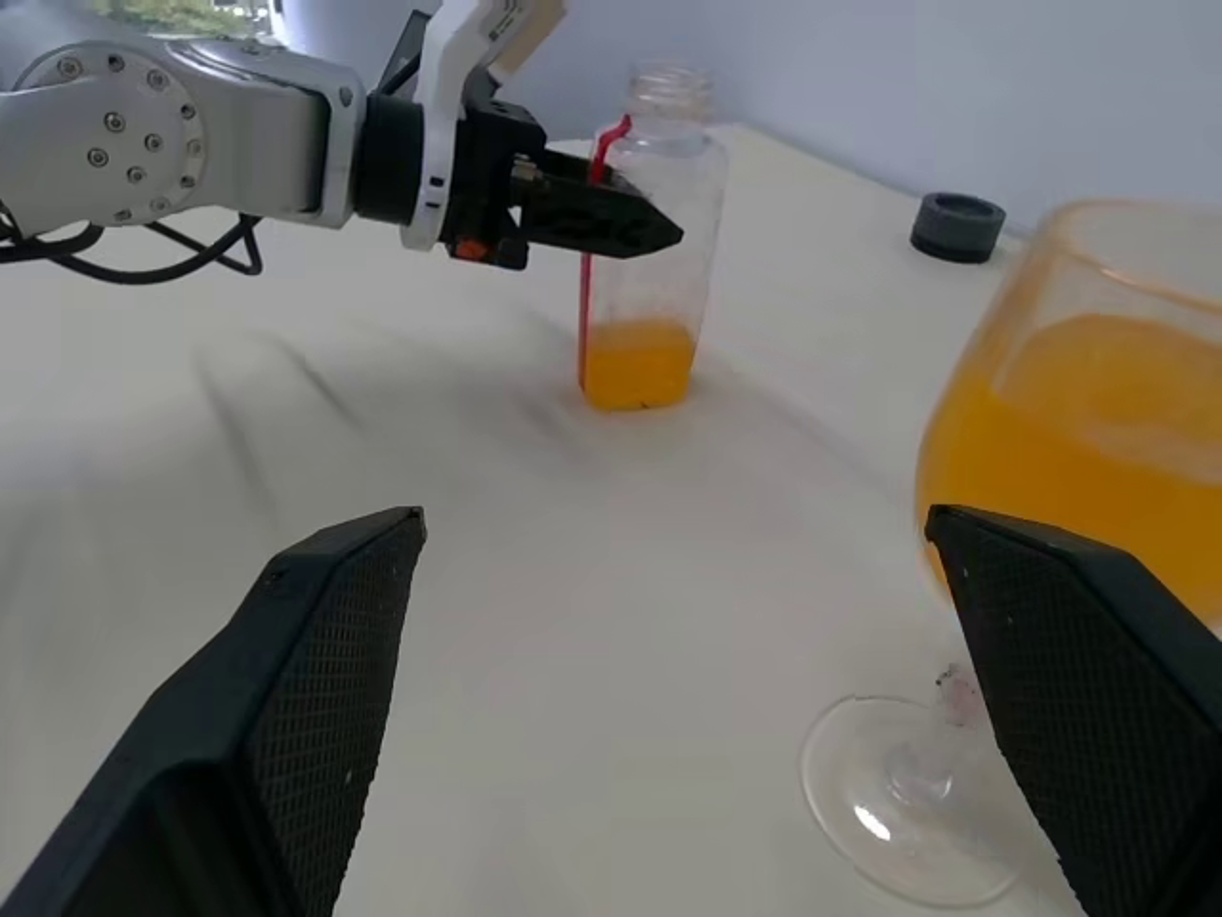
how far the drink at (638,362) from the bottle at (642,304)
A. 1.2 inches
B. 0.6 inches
A
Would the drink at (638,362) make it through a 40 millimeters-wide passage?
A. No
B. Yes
A
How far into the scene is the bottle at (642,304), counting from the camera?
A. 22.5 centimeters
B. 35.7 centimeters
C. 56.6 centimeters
B
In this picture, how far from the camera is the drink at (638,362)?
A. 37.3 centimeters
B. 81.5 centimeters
A
